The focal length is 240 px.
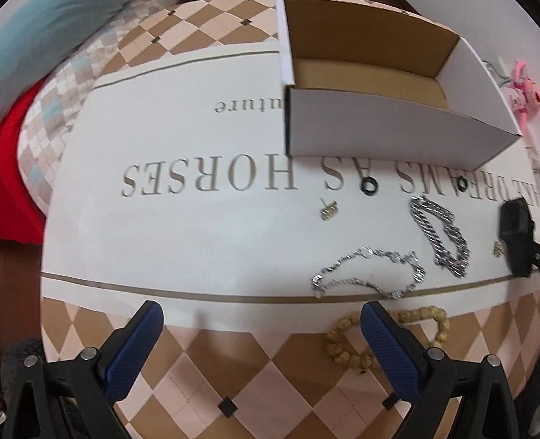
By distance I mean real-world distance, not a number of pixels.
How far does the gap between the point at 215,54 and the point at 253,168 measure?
14.9cm

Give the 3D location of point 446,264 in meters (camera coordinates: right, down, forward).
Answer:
(0.136, 0.032, 0.145)

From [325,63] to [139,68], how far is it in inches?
8.24

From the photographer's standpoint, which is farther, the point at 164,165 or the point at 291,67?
the point at 164,165

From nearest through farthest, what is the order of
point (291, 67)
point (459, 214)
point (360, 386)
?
point (291, 67), point (360, 386), point (459, 214)

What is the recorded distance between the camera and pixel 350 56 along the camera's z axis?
18.7 centimetres

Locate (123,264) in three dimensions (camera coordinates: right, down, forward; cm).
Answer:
(-11.2, 3.3, 15.8)

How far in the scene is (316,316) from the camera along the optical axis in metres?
0.144

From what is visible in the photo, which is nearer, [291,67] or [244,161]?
[291,67]

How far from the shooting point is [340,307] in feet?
0.474

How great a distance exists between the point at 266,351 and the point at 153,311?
0.079 m

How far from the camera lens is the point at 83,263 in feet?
0.524

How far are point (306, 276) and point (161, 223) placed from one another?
110mm

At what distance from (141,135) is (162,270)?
123mm

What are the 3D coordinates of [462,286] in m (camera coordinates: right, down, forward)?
(0.154, 0.050, 0.140)

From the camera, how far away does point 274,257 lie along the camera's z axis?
0.154 meters

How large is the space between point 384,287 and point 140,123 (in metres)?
0.245

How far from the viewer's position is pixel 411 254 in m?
0.149

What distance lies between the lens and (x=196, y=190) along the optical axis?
0.169 meters

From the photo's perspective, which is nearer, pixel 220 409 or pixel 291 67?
pixel 291 67

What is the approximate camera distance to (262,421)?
0.126 meters

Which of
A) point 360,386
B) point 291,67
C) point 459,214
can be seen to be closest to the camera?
point 291,67

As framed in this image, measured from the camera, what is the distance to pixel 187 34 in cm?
22.2
